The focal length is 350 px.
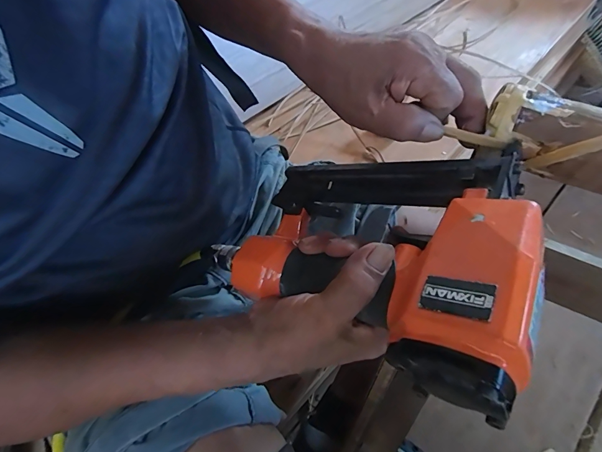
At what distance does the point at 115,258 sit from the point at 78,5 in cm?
16.0

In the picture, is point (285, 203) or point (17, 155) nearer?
point (17, 155)

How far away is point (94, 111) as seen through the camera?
0.208 meters

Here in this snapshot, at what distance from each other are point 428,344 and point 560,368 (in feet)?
2.605

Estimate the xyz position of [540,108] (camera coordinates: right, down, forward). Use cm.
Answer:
(15.7, -7.7, 23.1)

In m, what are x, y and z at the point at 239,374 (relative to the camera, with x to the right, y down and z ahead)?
(-0.038, 0.092, 0.219)

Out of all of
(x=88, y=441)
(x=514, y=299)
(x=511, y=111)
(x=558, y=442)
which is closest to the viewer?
(x=514, y=299)

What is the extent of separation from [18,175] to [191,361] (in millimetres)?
142

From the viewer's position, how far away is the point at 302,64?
10.33 inches

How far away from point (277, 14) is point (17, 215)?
21.6 centimetres

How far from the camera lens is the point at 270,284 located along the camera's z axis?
0.826 feet

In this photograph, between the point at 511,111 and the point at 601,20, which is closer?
the point at 511,111

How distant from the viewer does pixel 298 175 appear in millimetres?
329

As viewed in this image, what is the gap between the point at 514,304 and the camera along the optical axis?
15.2cm

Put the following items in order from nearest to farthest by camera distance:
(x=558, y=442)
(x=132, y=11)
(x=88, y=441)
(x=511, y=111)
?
(x=132, y=11) → (x=511, y=111) → (x=88, y=441) → (x=558, y=442)

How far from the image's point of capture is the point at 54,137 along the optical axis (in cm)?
19.5

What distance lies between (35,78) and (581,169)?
32.5 centimetres

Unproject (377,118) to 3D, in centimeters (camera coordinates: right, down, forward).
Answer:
(5.1, -7.2, 23.8)

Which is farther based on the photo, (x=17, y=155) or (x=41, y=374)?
(x=41, y=374)

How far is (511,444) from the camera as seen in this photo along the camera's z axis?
0.649 metres

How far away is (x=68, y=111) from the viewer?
0.197 metres

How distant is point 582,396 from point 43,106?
3.133 ft

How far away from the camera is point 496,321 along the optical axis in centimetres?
14.8
